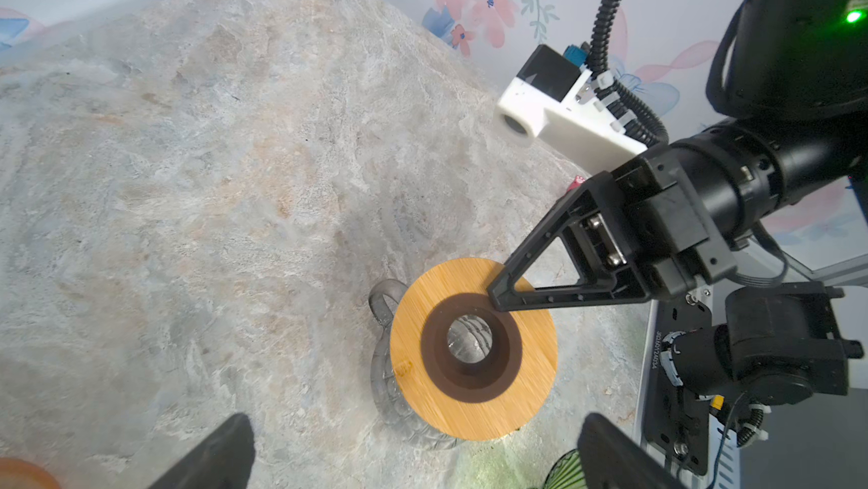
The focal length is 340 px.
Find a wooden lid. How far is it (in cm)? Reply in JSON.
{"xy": [480, 399], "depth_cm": 21.0}
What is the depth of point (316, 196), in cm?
36.6
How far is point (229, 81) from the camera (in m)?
0.397
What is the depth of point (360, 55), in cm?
47.9
